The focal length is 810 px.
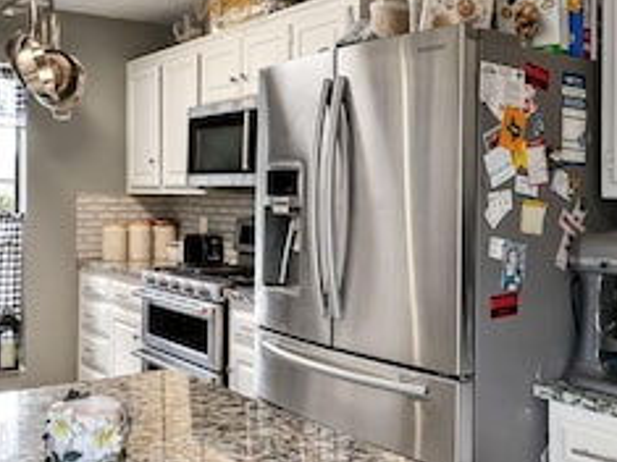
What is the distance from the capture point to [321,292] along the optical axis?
2585mm

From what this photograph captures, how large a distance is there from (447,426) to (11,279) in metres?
3.32

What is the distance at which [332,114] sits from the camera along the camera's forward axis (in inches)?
98.7

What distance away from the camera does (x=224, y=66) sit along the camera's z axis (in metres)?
4.06

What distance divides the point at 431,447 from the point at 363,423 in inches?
10.7

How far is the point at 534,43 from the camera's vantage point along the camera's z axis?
2.47 m

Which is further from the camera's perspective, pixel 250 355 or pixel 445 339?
pixel 250 355

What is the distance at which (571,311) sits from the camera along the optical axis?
8.01ft

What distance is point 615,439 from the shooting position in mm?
2199

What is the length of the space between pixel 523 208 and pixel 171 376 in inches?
42.7

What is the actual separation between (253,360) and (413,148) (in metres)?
1.38

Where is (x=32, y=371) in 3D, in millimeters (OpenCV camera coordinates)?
(-1672, 838, 4812)

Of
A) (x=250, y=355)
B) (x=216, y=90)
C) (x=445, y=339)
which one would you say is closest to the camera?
(x=445, y=339)

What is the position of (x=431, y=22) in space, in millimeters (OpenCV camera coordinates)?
(356, -617, 2369)

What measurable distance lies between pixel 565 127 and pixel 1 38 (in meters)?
3.44

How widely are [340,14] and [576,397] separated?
5.91ft

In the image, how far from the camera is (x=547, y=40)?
245 centimetres

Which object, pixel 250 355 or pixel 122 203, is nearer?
pixel 250 355

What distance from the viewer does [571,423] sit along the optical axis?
231 centimetres

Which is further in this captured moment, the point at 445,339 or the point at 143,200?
the point at 143,200

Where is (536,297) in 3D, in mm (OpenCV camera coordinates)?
(636, 182, 2350)

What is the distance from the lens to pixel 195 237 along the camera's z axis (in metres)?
4.46

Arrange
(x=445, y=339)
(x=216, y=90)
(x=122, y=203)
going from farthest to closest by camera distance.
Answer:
(x=122, y=203)
(x=216, y=90)
(x=445, y=339)
